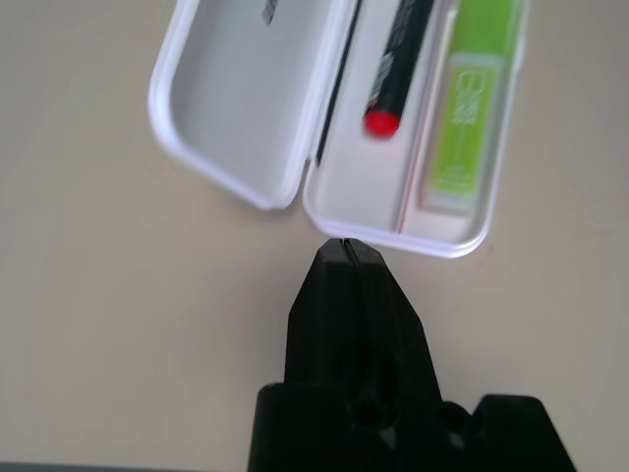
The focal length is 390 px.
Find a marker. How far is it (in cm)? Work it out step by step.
Location: (387, 100)
Edge pixels: (380, 61), (413, 70)
Apparent span = √((413 − 380)² + (70 − 61)²) = 34 px
Physical span ≈ 1.7 cm
Distance = focal length × physical span ÷ apparent span = 390 × 1.7 ÷ 34 = 19.5 cm
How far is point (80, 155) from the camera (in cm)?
24.2
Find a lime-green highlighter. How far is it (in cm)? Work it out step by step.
Location: (470, 105)
Edge pixels: (439, 97), (502, 109)
Apparent span = √((502 − 439)² + (109 − 97)²) = 64 px
Physical span ≈ 3.0 cm
Distance = focal length × physical span ÷ apparent span = 390 × 3.0 ÷ 64 = 18.3 cm
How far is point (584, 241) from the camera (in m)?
0.168
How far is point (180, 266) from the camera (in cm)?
20.8
